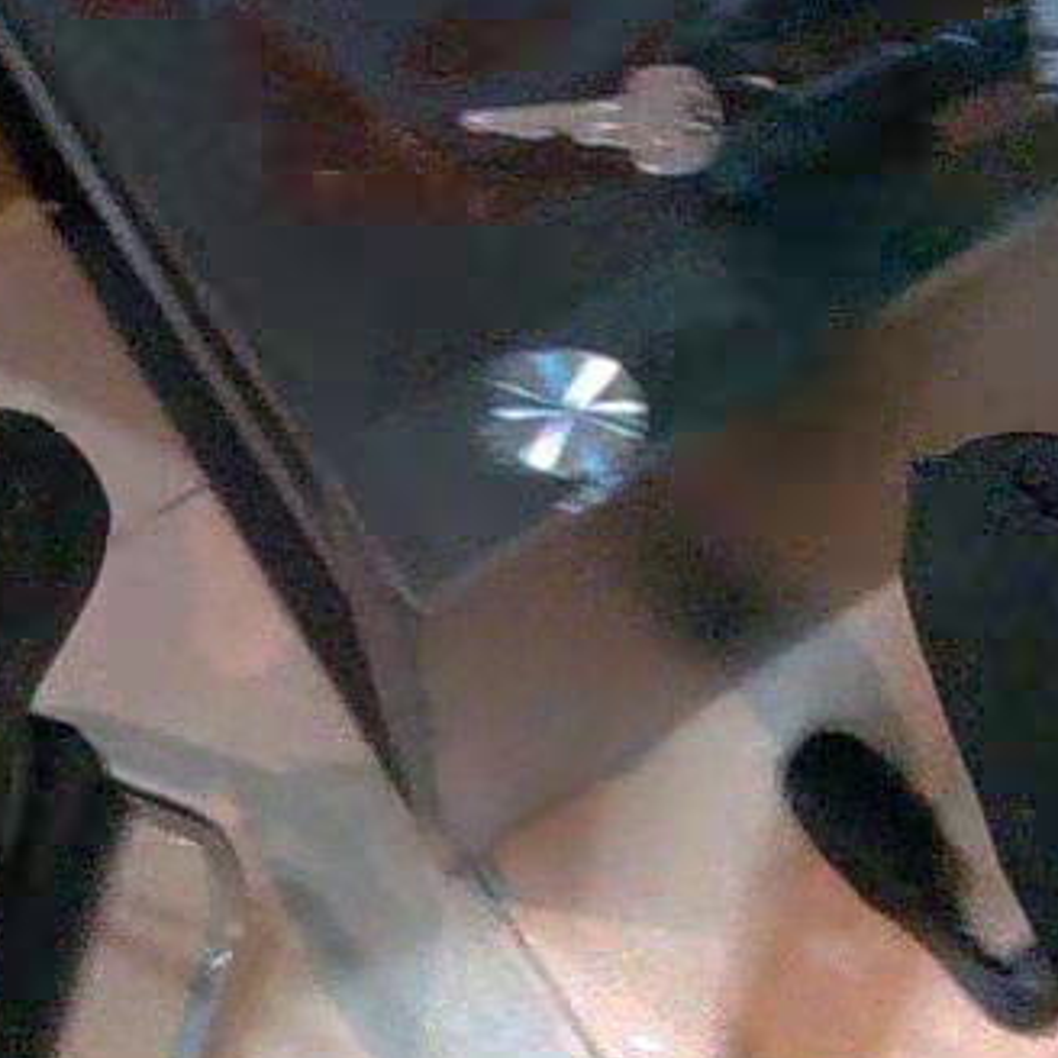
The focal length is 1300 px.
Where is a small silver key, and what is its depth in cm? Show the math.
Location: (662, 120)
Endpoints: (459, 120), (720, 120)
Size in pixels = 720 − 459 = 261 px
Actual size ≈ 6.1 cm
Distance = focal length × actual size / size in pixels = 1300 × 6.1 / 261 = 30.4 cm
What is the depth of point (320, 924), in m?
0.724
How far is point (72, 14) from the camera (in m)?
0.339
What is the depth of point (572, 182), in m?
0.297
